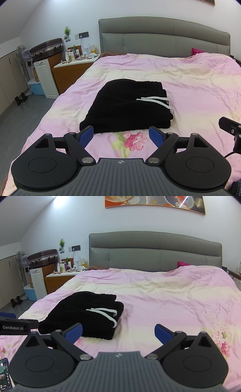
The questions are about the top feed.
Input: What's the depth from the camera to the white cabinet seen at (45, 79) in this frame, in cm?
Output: 147.0 cm, roughly.
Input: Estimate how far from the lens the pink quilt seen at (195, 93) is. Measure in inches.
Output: That's 20.5 in.
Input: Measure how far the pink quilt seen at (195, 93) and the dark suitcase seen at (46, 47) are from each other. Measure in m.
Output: My estimate is 1.787 m.
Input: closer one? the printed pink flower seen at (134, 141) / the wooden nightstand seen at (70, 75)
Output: The printed pink flower is closer to the camera.
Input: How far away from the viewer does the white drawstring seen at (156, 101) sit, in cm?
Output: The depth is 40.5 cm.
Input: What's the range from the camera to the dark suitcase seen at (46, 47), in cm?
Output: Estimated at 121.2 cm.
